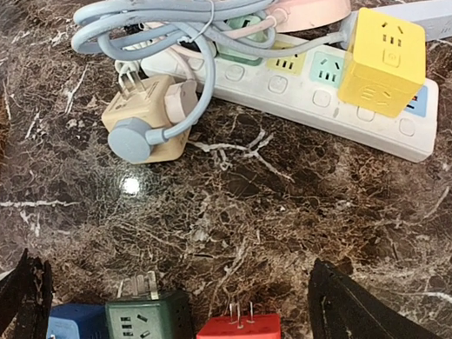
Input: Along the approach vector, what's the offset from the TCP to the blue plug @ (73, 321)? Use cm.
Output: Roughly 5.0 centimeters
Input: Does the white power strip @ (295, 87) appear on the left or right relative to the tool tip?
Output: Right
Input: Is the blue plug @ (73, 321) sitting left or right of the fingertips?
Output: Left
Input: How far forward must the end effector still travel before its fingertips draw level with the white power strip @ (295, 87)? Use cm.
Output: Roughly 18.3 centimeters
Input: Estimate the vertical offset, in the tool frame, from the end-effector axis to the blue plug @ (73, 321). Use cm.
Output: Down by 14.0 centimeters
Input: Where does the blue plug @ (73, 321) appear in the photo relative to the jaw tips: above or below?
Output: Below
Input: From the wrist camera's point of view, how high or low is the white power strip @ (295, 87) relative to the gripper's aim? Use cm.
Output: Up by 1.4 centimeters
